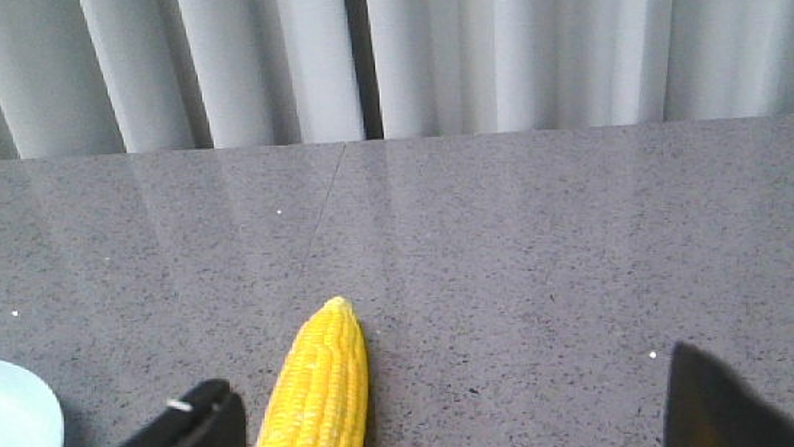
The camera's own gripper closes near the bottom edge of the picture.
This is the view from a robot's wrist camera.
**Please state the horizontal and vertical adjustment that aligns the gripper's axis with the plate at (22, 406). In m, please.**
left 0.23 metres and down 0.15 metres

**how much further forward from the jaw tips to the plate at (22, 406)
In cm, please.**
approximately 23 centimetres

